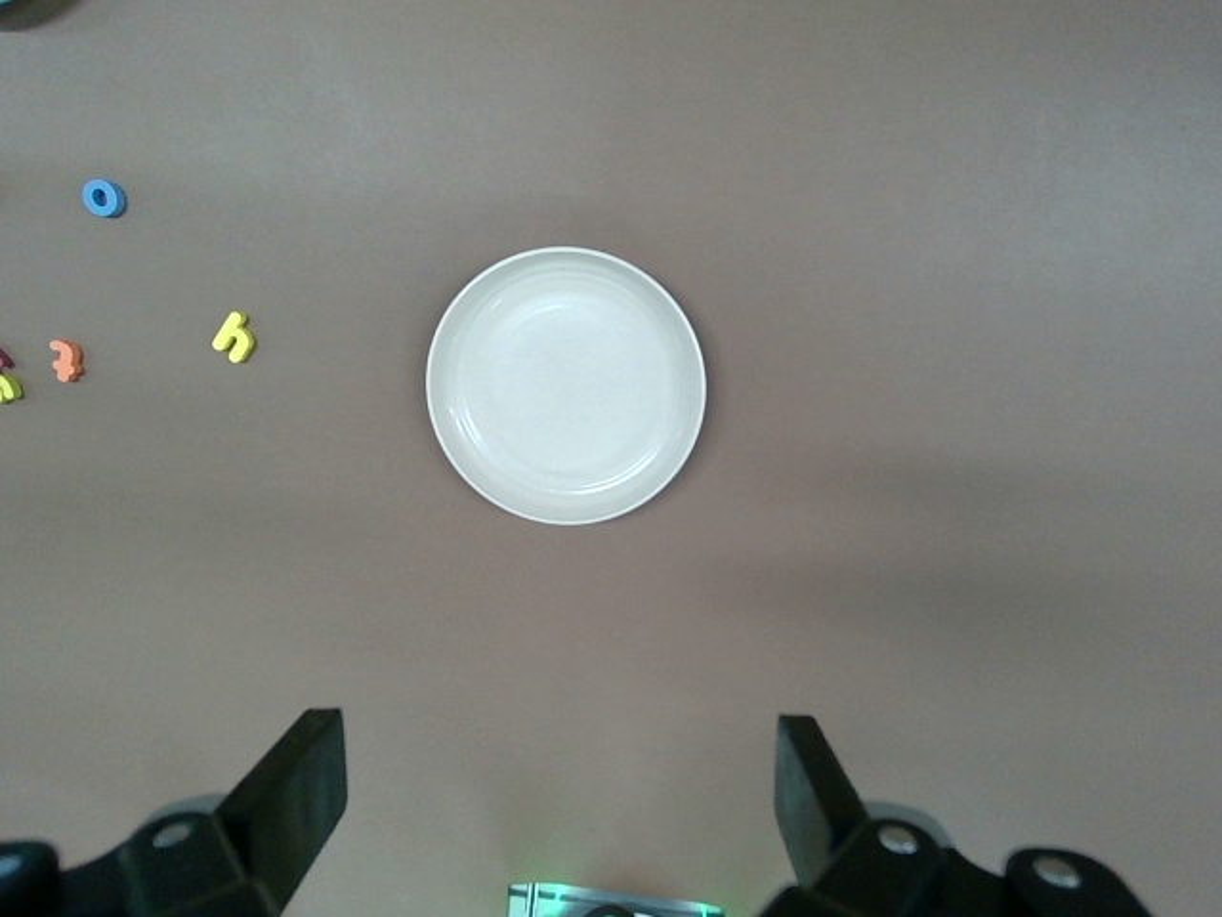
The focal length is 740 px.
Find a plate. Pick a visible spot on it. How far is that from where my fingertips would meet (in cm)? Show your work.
Where the fingertips would meet: at (567, 730), depth ≈ 16.4 cm
Plate: at (566, 363), depth ≈ 54.0 cm
Forward = object depth − fingertip depth = 54.0 − 16.4 = 37.6 cm
Right of the fingertips ≈ -2.5 cm
Down from the fingertips ≈ -13.1 cm
Total distance = √(forward² + right² + down²) = √(37.6² + (-2.5)² + (-13.1)²) = 39.9 cm
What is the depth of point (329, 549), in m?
0.59
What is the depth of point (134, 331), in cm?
55.3
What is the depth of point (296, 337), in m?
0.55
